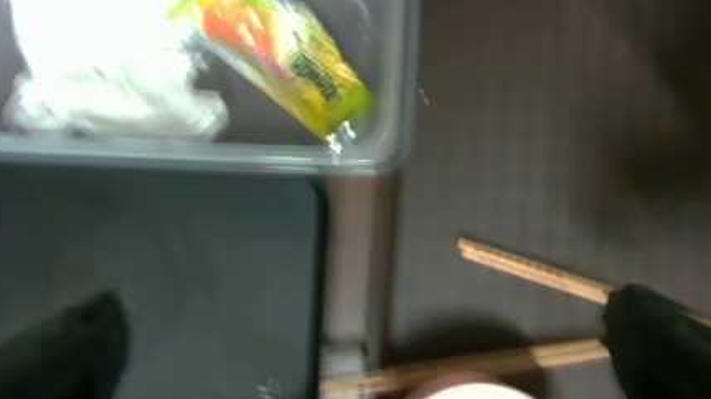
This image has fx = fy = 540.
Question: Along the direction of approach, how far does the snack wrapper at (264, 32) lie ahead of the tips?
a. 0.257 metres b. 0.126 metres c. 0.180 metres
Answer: a

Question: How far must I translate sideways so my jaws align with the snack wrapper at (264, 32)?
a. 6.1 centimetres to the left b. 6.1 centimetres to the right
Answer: a

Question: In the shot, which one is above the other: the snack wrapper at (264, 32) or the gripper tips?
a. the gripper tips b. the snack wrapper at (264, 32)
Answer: b

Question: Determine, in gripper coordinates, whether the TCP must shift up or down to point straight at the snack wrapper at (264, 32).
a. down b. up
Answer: a

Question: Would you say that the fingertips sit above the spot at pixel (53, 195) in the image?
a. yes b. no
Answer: b

